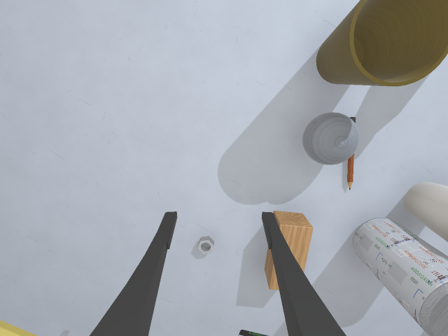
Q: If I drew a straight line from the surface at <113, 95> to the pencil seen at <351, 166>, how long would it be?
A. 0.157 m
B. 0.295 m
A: B
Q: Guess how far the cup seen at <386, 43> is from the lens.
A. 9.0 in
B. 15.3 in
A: A
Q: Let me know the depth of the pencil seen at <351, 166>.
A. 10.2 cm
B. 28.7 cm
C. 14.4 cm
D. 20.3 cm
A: B
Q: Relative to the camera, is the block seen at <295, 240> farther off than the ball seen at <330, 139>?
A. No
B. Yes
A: B
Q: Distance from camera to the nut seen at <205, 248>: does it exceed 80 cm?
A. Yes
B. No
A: B
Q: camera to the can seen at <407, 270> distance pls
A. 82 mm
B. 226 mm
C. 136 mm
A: B
